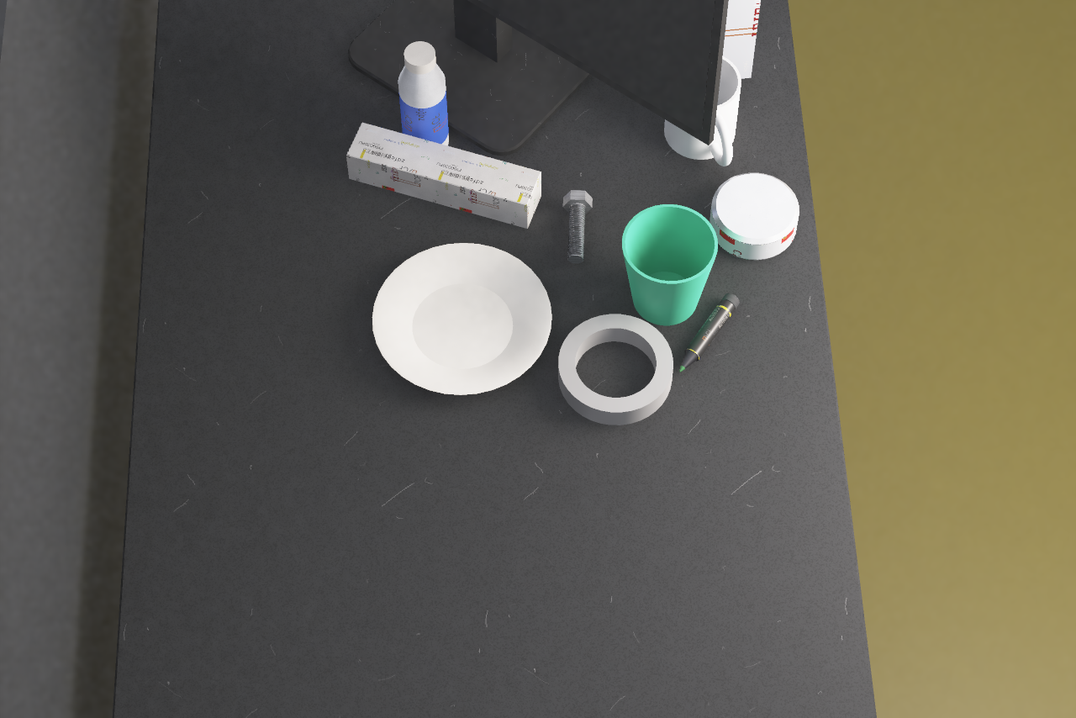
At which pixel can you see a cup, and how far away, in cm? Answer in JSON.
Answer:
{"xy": [668, 257], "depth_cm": 215.7}

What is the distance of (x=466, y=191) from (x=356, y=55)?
0.737 ft

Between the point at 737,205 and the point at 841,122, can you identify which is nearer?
the point at 737,205

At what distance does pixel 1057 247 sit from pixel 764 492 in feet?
3.873

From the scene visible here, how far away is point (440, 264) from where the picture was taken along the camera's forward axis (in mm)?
2167

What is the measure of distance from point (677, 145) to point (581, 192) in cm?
11.8

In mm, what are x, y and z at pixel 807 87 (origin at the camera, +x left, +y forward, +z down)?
(-387, 3227, -390)

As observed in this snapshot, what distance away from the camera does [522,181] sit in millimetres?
2183

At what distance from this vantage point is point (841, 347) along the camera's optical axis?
3.000 meters

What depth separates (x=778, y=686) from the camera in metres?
1.953

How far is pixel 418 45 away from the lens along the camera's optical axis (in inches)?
84.54

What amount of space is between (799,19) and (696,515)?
142.6 cm

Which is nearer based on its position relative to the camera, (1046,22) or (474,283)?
(474,283)

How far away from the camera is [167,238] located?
7.214 ft

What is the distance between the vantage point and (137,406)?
2100 mm

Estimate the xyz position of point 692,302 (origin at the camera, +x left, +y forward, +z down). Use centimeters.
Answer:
(-14.5, 211.5, -5.3)

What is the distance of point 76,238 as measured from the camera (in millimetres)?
2057

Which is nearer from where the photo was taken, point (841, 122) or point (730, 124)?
point (730, 124)

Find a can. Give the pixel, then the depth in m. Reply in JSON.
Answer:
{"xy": [754, 216], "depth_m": 2.168}
